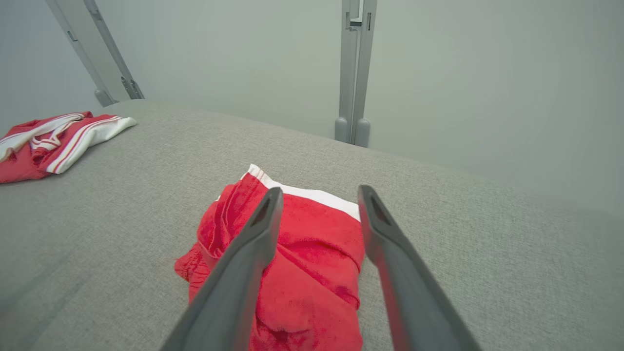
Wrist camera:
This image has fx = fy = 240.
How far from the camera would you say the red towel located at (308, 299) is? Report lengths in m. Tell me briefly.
Close to 0.178 m.
